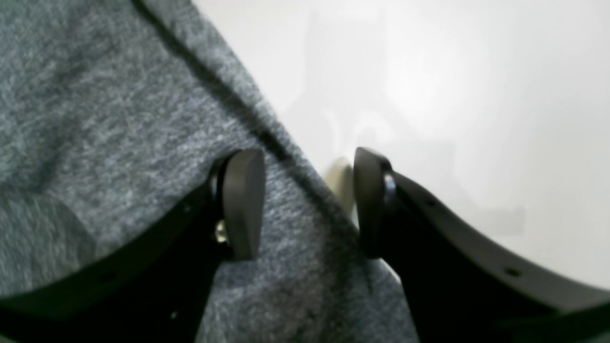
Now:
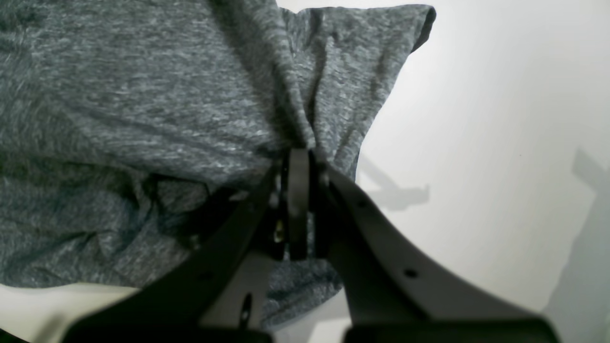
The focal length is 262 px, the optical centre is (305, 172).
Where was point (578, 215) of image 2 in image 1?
out of view
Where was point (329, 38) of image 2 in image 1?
out of view
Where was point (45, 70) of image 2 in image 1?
out of view
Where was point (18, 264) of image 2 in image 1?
out of view
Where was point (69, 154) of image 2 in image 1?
out of view
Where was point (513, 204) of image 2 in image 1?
out of view
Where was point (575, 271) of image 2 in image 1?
out of view
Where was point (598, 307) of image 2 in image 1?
out of view
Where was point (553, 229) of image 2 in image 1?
out of view
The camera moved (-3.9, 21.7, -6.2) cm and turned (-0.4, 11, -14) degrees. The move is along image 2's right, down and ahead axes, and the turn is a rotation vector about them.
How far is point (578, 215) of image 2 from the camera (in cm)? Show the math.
In image 1: out of view, so can't triangulate
Depth ≈ 26.3 cm
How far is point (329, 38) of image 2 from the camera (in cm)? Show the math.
In image 1: out of view, so can't triangulate
Depth ≈ 15.2 cm
